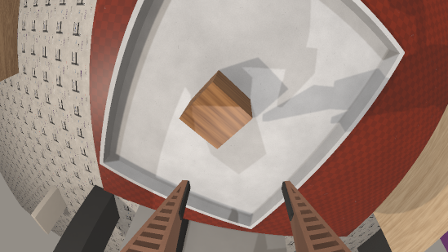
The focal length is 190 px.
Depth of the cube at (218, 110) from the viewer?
~0.146 metres
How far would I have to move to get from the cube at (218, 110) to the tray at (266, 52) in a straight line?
~0.070 metres
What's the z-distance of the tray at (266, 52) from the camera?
~0.160 metres
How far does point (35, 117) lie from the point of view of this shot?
~1.136 metres
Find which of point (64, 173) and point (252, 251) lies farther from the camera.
Point (64, 173)
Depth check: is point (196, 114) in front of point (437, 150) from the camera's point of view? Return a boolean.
True
